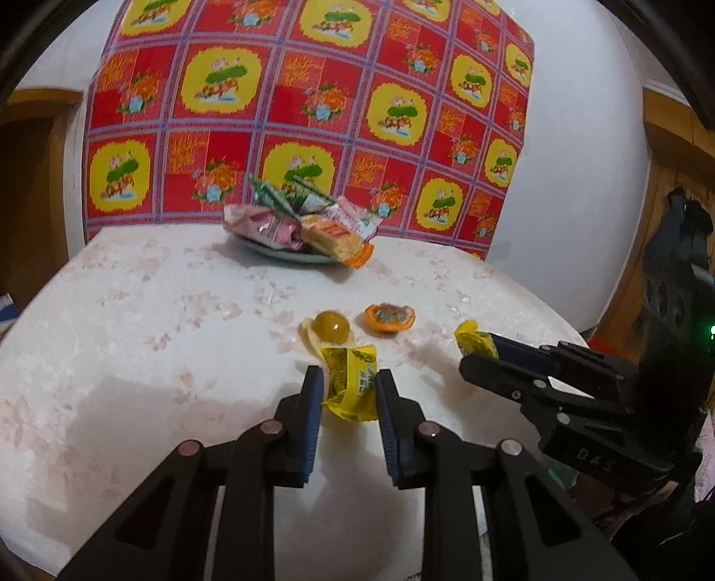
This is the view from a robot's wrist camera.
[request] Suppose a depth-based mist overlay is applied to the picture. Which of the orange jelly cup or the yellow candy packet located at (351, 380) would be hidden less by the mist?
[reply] the yellow candy packet
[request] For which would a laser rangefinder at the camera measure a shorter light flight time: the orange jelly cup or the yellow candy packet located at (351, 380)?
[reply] the yellow candy packet
